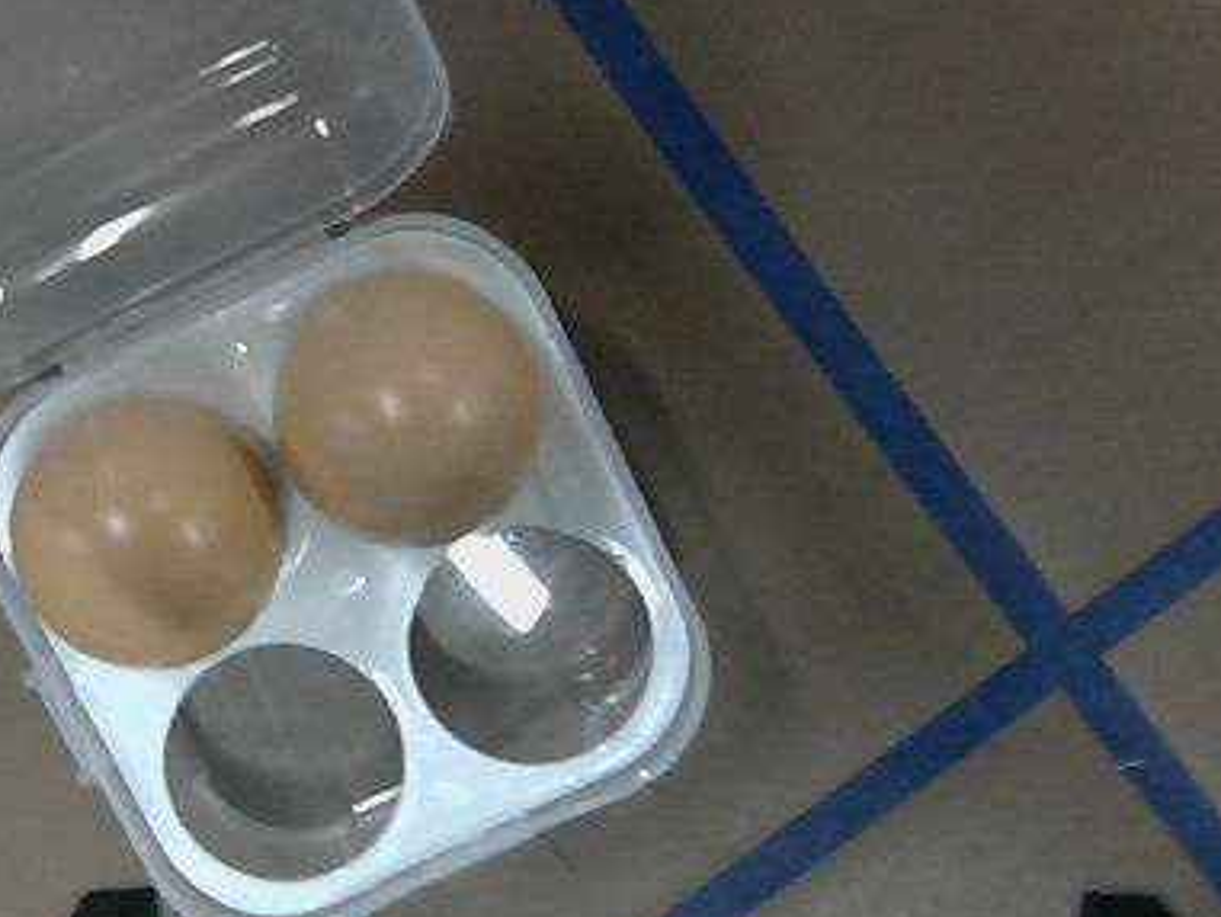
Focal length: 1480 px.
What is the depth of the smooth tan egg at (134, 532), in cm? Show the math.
Actual size ~ 4.1 cm
Edge pixels: (11, 532), (283, 532)
Apparent size = 283 - 11 = 272 px
Distance = focal length * actual size / apparent size = 1480 * 4.1 / 272 = 22.3 cm
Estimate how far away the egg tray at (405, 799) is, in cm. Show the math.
Actual size ~ 10.0 cm
Edge pixels: (53, 712), (616, 448)
Apparent size = sqrt((616 - 53)**2 + (712 - 448)**2) = 622 px
Distance = focal length * actual size / apparent size = 1480 * 10.0 / 622 = 23.8 cm
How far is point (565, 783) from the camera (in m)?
0.245
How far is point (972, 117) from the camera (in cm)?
26.2
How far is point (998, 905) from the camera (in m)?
0.285
